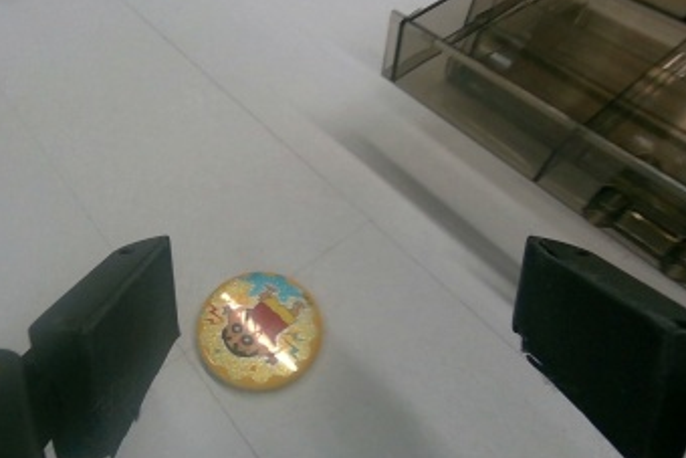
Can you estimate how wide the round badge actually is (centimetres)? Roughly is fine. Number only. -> 4
